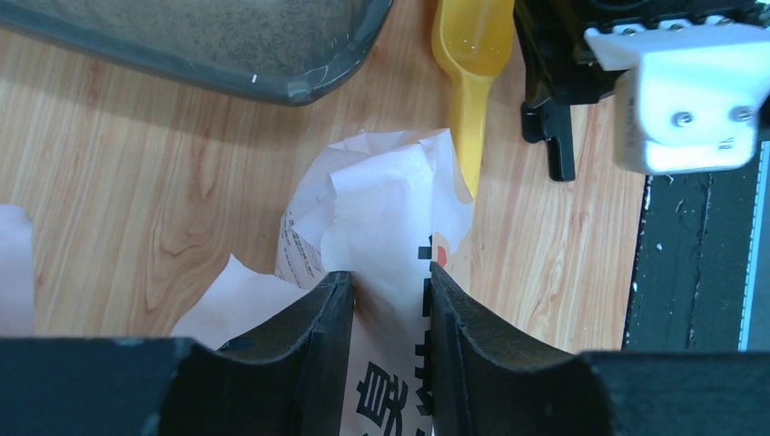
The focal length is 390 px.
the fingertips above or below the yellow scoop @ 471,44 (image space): below
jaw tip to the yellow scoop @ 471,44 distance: 0.20 m
